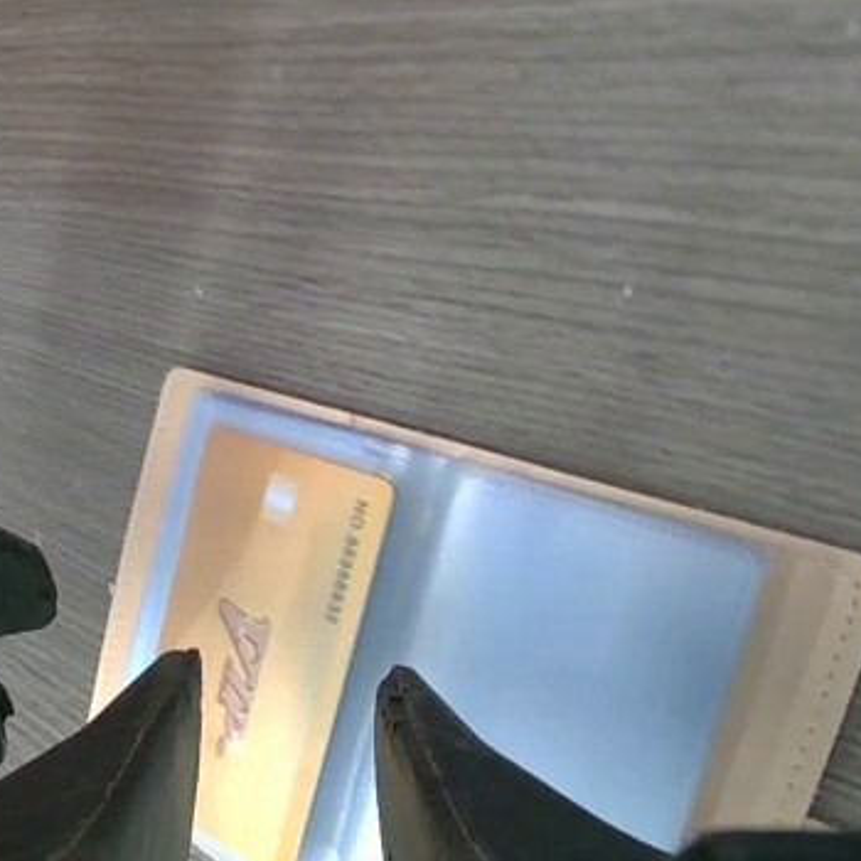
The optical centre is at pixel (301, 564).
What are the camera-frame x, y, z coordinates of the yellow card, in cm? The axes are x right, y down, z forward.
Answer: [-0.4, -0.6, 20.4]
